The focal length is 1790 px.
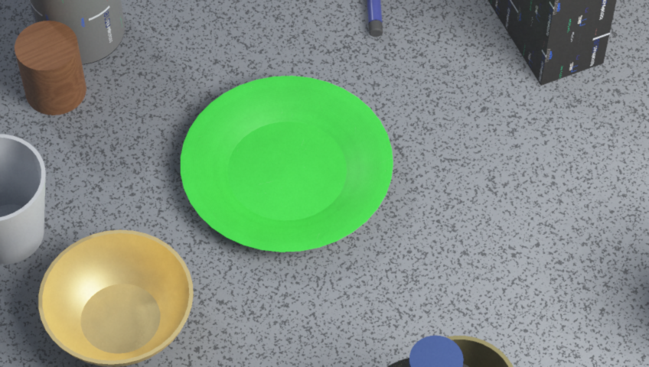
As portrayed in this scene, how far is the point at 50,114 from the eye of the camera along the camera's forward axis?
4.818ft

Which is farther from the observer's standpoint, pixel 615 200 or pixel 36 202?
pixel 615 200

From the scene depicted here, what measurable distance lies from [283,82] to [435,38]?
14.1 cm

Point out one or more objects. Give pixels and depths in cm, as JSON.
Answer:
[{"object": "cylinder", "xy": [50, 67], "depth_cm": 142.0}]

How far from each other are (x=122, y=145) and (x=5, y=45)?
14.7 centimetres

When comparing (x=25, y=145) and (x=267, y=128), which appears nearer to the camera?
(x=25, y=145)

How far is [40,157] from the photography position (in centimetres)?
134.9

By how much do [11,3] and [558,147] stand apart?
48.2 cm

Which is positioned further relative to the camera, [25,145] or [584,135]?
[584,135]

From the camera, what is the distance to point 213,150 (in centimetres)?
143.7

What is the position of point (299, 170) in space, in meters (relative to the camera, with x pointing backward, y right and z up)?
(-1.433, -0.020, 0.010)

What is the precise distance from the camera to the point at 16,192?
55.31 inches

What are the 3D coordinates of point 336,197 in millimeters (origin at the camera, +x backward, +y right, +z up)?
(-1419, 9, -11)

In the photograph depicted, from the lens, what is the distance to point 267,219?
1408 mm

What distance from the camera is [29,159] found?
136.5 cm

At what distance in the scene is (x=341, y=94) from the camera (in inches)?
57.47

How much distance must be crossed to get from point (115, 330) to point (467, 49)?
0.388 m

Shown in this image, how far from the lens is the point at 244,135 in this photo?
1.452m
